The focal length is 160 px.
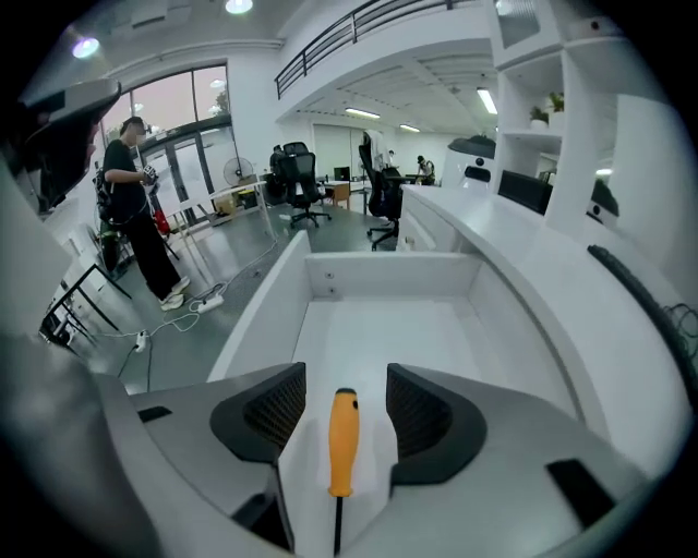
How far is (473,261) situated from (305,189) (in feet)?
7.572

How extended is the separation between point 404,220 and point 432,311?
1.211ft

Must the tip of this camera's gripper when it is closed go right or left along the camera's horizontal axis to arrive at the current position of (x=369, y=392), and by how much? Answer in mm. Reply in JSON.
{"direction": "right", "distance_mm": 32}

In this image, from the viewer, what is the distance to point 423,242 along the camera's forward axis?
13.59 inches

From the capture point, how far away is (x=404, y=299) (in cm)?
25.1

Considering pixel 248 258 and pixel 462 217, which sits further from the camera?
pixel 248 258

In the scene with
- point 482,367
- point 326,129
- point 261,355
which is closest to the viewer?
point 261,355

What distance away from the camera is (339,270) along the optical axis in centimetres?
24.1

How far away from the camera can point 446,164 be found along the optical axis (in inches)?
35.71

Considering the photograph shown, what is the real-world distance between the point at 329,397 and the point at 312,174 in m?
2.411

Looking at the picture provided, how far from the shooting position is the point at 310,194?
6.824ft

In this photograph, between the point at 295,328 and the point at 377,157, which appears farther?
the point at 377,157

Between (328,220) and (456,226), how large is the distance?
2656mm

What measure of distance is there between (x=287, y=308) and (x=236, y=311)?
120.5 cm

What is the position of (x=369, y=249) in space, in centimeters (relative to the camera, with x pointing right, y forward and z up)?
(26.6, 179.3, 35.8)

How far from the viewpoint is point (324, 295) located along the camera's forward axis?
266 mm

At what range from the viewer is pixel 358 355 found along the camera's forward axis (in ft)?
0.609

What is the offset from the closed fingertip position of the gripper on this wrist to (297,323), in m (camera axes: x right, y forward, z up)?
(-0.056, 0.100, -0.002)

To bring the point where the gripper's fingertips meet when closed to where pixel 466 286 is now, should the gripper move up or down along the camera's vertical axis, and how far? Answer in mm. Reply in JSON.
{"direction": "up", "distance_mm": 45}

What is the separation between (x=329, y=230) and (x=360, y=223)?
540mm

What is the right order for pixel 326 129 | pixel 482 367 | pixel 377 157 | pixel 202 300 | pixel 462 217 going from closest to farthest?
pixel 482 367 → pixel 462 217 → pixel 202 300 → pixel 377 157 → pixel 326 129

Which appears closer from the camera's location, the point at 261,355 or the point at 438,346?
the point at 261,355

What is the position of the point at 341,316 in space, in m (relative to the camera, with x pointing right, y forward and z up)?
(-0.005, 0.234, -0.052)

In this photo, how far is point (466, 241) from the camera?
21.5 cm

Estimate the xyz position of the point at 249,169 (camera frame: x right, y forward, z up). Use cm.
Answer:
(-255.8, 349.6, 298.1)

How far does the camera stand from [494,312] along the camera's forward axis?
17.6 centimetres

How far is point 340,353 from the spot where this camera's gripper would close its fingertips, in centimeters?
9.0
